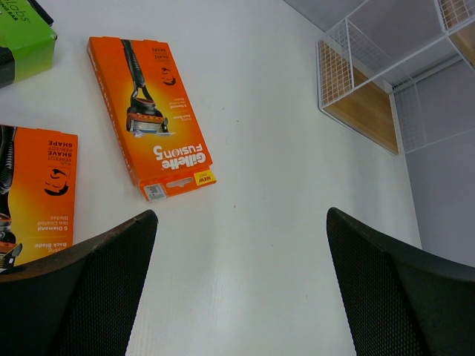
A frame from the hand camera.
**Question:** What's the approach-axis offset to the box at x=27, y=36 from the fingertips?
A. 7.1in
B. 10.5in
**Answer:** A

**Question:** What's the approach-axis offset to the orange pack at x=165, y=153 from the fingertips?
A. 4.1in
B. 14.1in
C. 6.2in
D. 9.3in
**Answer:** C

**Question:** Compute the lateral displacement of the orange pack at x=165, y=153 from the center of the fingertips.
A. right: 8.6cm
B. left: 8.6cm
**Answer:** B

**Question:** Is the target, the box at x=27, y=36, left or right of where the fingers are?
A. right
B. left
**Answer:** B

